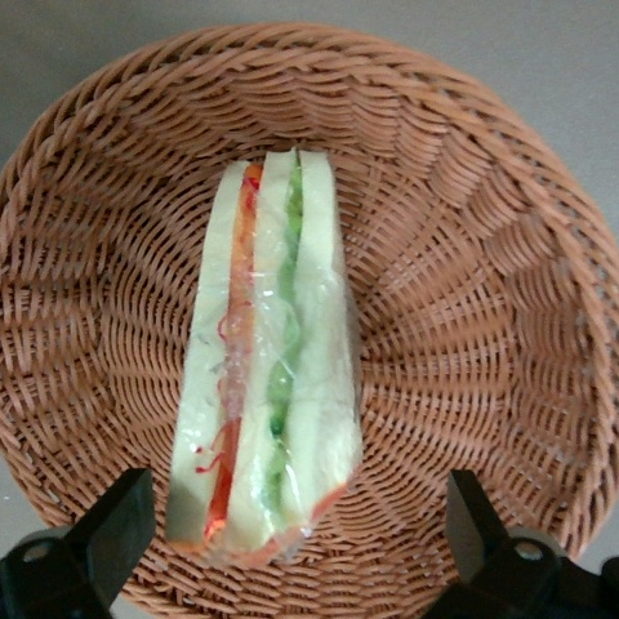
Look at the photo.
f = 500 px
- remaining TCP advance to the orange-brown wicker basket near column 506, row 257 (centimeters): 6.2
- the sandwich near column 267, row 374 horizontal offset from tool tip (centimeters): 1.1 to the left
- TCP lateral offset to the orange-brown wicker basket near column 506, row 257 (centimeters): 8.3 to the right
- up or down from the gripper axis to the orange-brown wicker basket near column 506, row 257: up
